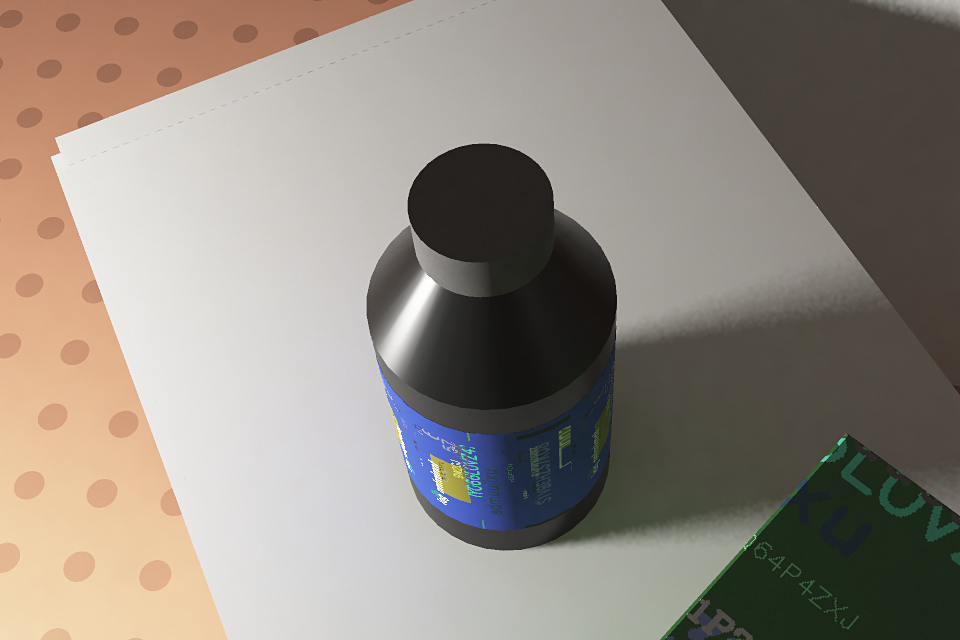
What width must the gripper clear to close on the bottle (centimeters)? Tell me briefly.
The bottle: about 5 cm.
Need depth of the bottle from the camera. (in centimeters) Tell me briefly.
Maybe 28 cm.
